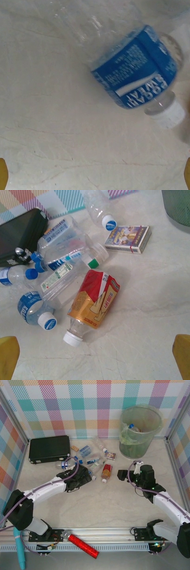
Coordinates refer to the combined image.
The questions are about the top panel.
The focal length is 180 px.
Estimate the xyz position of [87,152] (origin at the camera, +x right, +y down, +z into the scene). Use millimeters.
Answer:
(-8, 59, 185)

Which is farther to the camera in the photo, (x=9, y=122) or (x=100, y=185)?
(x=100, y=185)

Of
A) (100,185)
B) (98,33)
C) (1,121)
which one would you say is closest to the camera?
(98,33)

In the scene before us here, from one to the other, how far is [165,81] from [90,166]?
0.112 meters

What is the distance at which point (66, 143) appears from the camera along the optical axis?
178mm

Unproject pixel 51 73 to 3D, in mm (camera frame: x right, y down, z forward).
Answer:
(-41, -20, 174)

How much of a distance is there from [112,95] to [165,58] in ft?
0.168

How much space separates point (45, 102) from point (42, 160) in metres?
0.054

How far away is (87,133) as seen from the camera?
18.5cm

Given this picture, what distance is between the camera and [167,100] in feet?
0.530

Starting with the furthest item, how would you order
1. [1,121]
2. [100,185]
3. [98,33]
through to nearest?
[100,185], [1,121], [98,33]

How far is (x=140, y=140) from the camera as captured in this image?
20.6 cm

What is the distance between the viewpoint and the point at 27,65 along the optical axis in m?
0.167

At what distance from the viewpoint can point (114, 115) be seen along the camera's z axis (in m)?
0.195

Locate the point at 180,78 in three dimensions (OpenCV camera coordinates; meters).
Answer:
(0.076, -0.015, 0.163)

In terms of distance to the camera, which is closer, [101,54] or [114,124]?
[101,54]

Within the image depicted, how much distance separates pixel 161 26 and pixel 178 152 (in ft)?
0.497

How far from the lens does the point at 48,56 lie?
0.173 metres

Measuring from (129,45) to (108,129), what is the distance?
95 mm

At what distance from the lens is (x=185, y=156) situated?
0.227m

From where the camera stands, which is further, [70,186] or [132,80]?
[70,186]

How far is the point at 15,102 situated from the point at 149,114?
122mm

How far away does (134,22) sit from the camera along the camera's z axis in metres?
0.136
